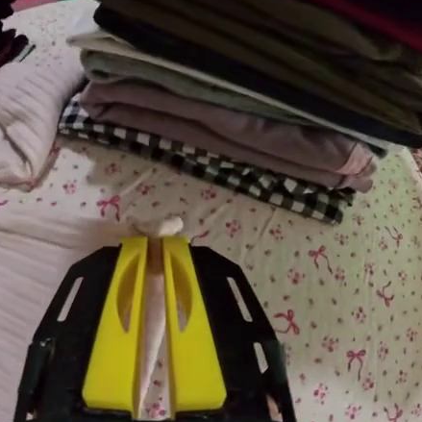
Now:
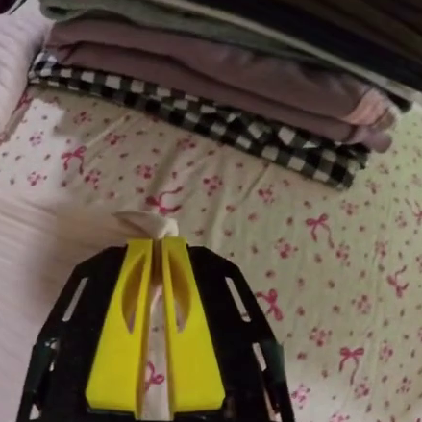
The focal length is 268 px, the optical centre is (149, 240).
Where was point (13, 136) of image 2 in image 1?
[46, 182]
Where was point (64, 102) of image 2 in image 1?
[93, 153]
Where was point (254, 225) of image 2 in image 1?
[269, 259]
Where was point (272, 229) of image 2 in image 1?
[284, 261]
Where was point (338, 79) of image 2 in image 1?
[332, 140]
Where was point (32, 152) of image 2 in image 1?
[67, 199]
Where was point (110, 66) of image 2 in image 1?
[141, 125]
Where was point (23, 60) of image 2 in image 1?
[54, 111]
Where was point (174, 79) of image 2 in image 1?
[198, 139]
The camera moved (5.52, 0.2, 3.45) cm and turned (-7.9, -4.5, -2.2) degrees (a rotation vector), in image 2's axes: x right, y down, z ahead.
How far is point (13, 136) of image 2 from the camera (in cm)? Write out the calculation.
Match in image 1: (46, 182)
Lens distortion: too large to triangulate
Estimated depth ≈ 26.1 cm
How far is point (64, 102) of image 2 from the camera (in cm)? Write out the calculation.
Match in image 1: (93, 153)
Lens distortion: too large to triangulate
Estimated depth ≈ 27.0 cm
